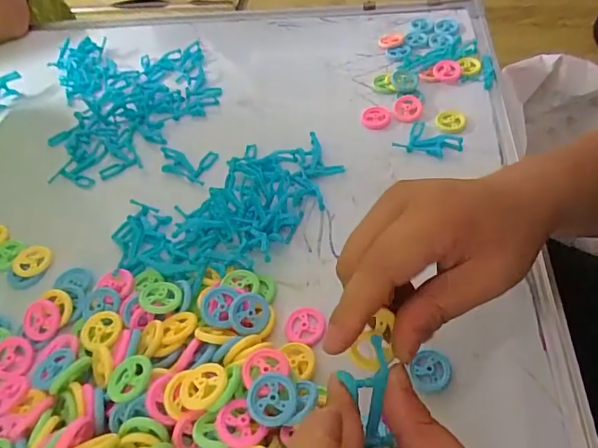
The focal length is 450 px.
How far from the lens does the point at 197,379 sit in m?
0.29

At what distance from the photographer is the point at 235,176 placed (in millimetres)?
436

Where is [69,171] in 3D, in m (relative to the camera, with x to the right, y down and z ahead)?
(-0.230, -0.055, 0.480)

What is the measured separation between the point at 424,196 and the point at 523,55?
1.41 meters

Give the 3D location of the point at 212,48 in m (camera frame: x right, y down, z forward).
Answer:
(-0.107, -0.226, 0.582)

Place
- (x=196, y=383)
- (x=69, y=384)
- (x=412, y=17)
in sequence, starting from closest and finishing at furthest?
(x=196, y=383)
(x=69, y=384)
(x=412, y=17)

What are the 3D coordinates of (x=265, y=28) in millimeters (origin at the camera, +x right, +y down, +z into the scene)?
(-42, -260, 594)

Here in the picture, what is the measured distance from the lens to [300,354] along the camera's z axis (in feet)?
1.05

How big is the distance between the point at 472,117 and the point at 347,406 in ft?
1.11

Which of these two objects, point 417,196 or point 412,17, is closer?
point 417,196

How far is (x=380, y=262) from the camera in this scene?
200mm

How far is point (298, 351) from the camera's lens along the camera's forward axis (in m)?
0.32

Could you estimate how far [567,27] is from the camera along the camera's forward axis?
4.359 feet

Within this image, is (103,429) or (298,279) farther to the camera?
(298,279)

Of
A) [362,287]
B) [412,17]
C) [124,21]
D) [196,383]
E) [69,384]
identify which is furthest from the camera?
[124,21]

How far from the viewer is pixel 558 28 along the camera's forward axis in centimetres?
133.0

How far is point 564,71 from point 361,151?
1.487 feet

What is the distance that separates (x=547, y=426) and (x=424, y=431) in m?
0.17

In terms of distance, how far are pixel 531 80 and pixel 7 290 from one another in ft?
2.36

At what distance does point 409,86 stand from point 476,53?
3.91 inches

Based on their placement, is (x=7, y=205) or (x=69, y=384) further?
(x=7, y=205)

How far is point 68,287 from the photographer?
1.244 ft

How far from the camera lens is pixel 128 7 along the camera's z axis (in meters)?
1.60
